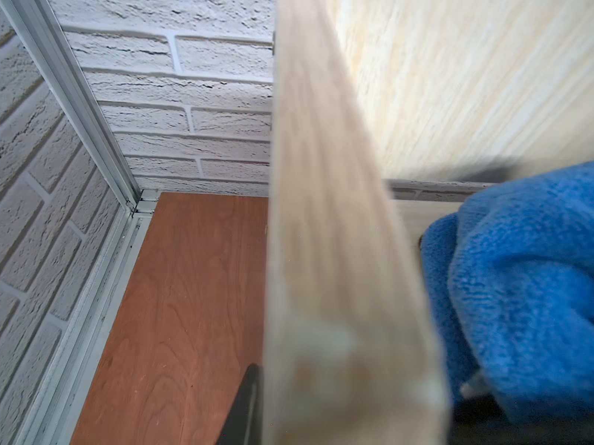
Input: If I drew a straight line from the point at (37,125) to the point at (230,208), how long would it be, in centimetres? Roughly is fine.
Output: 29 centimetres
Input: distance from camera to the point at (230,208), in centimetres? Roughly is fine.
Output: 48 centimetres
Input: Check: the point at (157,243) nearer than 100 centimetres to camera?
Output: yep
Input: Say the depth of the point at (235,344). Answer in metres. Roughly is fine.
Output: 0.35 metres
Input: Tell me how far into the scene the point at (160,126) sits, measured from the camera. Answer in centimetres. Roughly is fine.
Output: 41 centimetres
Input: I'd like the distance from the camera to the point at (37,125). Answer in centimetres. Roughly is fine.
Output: 30 centimetres
